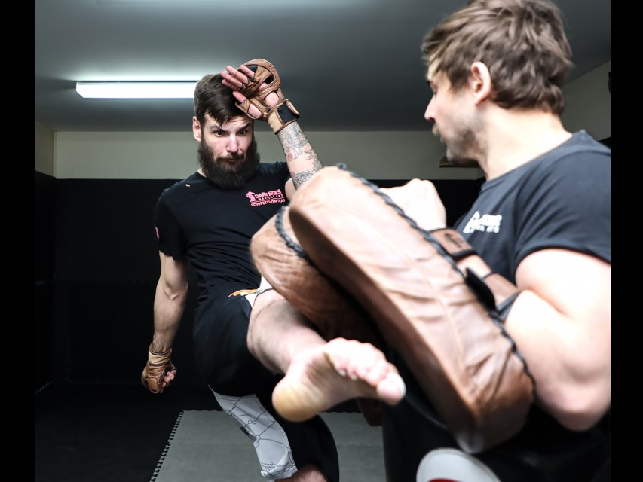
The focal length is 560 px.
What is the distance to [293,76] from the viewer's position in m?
4.84

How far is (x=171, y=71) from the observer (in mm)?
4713

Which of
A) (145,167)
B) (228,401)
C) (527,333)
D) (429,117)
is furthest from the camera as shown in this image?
(145,167)

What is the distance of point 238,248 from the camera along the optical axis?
7.18ft

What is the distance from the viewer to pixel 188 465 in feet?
12.8

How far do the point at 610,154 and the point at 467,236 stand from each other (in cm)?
25

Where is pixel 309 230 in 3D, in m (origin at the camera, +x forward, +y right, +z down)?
(0.75, -0.02, -0.01)

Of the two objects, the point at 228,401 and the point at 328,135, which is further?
the point at 328,135

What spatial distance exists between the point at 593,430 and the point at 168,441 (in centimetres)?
423

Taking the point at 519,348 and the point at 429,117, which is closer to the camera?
the point at 519,348

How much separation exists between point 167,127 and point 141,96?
1.59 meters

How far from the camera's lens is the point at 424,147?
285 inches

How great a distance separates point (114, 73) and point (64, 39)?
0.75 metres

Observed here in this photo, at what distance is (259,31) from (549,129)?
10.8ft

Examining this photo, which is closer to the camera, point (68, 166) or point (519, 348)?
point (519, 348)

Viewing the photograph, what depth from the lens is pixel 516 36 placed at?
2.96ft

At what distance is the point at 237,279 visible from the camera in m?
2.11

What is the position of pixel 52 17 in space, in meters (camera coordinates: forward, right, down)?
(3.65, -1.74, -1.44)

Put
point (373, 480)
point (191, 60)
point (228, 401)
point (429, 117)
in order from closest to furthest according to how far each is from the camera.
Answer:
point (429, 117) < point (228, 401) < point (373, 480) < point (191, 60)

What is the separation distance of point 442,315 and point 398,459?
35 centimetres

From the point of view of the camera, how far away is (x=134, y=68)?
4.64m

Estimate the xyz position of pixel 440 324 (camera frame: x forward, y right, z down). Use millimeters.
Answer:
(675, 143, 101)

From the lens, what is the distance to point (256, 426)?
201cm
